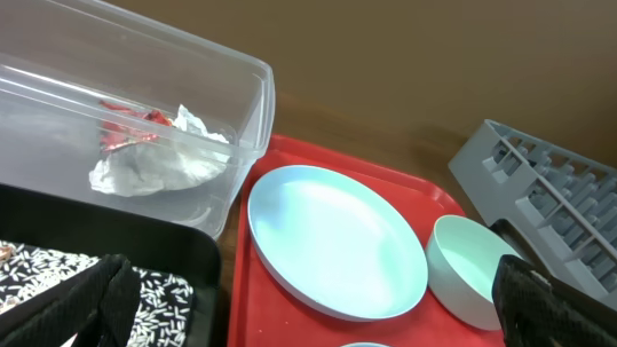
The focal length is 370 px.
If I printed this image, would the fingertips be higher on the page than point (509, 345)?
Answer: Yes.
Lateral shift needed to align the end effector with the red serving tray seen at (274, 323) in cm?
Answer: 3.0cm left to line up with the red serving tray seen at (274, 323).
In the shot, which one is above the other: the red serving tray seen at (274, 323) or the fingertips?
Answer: The fingertips appear above the red serving tray seen at (274, 323) in the shot.
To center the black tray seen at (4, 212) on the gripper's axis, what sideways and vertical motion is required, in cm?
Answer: Aligning the claw with the black tray seen at (4, 212) in the gripper's own frame takes 19.9cm left and 7.1cm down.
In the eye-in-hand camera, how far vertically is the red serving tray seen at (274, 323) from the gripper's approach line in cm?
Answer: Shift 16.3cm down to line up.
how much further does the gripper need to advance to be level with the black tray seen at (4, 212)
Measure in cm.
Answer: About 12.0cm along the axis.
